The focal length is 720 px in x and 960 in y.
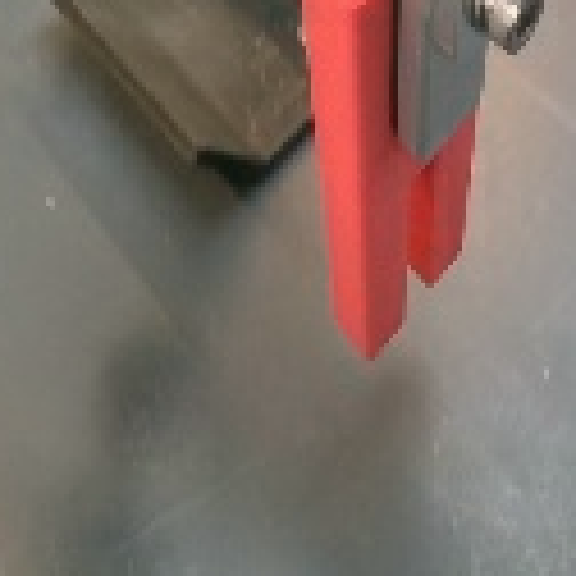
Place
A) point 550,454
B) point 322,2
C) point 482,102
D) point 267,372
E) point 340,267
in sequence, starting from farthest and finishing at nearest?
point 482,102 > point 267,372 > point 550,454 > point 340,267 > point 322,2

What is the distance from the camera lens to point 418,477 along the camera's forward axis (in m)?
0.233

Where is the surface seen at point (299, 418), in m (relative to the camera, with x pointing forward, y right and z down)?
(0.246, 0.004, 0.033)

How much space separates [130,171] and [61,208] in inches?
1.11

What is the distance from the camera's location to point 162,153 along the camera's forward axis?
29.6 centimetres

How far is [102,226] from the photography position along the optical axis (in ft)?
0.936

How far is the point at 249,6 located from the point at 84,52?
7.5 centimetres

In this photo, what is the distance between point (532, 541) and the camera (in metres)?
0.221

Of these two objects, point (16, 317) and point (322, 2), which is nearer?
point (322, 2)

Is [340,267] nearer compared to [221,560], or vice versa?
[340,267]

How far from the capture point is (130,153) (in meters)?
0.298

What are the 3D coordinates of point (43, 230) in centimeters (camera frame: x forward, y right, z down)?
(28.7, -9.4, -1.7)

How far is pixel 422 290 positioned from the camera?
0.259 metres

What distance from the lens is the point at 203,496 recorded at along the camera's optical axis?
0.239m

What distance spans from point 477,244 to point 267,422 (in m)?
0.092

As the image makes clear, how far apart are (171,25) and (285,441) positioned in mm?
153

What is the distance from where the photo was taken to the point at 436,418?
0.240m

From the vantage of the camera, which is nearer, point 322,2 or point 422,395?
point 322,2

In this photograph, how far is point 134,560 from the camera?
23.4cm

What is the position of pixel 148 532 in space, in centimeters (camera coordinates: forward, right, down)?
(23.7, -4.3, 5.8)

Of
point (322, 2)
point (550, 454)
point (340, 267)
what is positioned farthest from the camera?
point (550, 454)

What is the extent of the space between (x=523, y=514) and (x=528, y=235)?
80mm

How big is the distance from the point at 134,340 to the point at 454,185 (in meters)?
0.130
